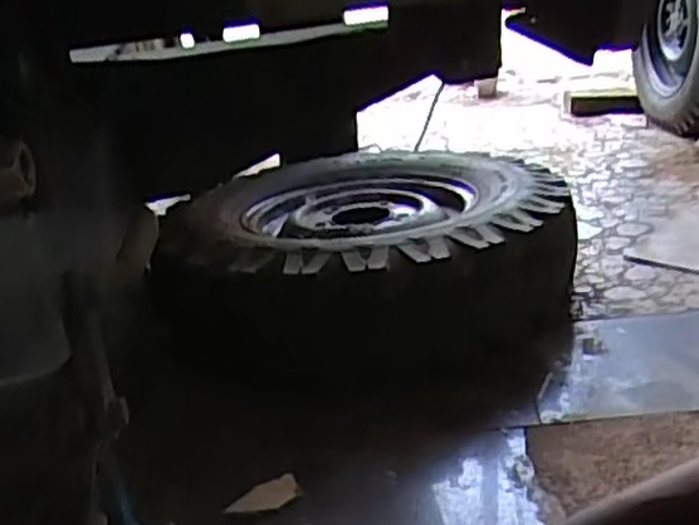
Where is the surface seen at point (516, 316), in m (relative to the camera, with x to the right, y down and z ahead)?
(0.244, 0.079, 1.193)

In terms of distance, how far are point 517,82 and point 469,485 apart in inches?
65.20

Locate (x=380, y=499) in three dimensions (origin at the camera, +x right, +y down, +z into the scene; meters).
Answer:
(0.038, 0.294, 1.008)

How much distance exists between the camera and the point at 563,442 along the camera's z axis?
1.056m

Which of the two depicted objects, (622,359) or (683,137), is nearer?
(622,359)

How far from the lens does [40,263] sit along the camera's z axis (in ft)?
1.755

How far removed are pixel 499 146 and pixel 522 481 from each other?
1.372 m

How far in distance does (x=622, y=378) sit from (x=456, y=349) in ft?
0.777

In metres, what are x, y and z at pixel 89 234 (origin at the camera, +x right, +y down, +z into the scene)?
(-0.249, -0.026, 0.792)

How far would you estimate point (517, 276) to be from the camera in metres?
1.198

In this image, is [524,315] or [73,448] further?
[524,315]

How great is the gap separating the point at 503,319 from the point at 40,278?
0.785 metres

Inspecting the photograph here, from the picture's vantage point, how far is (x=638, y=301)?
1.309m

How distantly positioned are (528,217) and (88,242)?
2.272 ft

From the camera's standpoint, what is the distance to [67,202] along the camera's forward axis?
734 mm

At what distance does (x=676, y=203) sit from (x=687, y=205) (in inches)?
0.79

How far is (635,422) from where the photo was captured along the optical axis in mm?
1050

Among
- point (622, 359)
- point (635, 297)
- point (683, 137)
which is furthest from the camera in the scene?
point (683, 137)

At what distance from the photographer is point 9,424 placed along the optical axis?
0.525 metres

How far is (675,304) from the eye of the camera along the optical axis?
1.284 meters

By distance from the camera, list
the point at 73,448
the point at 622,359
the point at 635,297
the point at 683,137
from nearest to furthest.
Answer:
the point at 73,448
the point at 622,359
the point at 635,297
the point at 683,137

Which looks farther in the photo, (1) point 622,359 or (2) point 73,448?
(1) point 622,359

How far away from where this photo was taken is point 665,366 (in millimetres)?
1152
